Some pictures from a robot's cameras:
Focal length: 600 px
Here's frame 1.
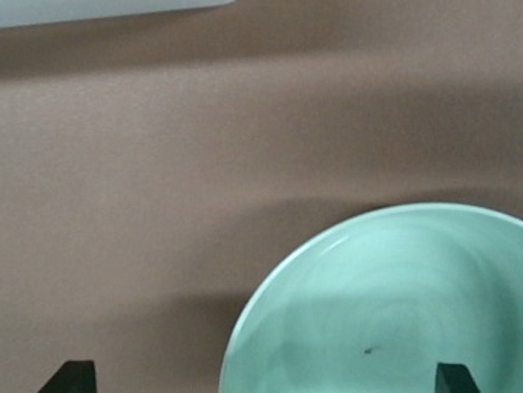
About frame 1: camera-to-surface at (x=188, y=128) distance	7.9 inches.
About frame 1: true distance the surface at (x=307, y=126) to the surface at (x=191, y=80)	1.6 inches.
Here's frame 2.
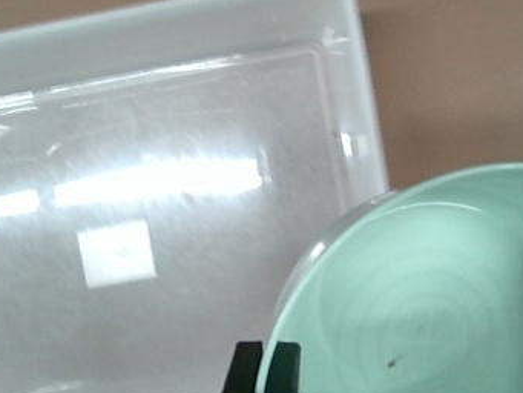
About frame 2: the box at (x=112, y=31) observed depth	11.7 inches.
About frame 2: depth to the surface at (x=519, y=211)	6.9 inches.
